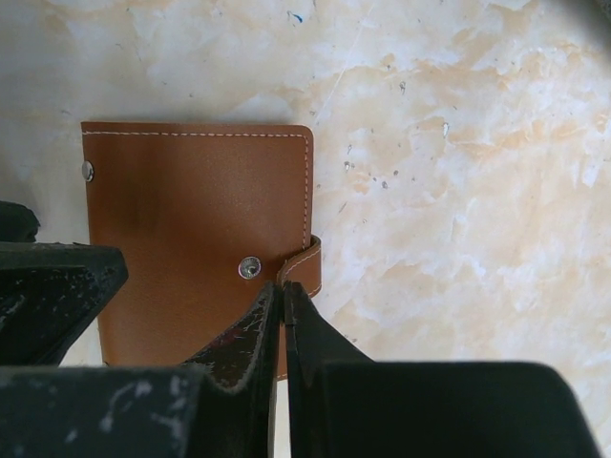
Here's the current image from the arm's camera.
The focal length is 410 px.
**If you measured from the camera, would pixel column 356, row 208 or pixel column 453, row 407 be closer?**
pixel column 453, row 407

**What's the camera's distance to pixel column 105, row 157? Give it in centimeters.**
about 13.6 cm

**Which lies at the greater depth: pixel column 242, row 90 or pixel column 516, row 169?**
pixel column 516, row 169

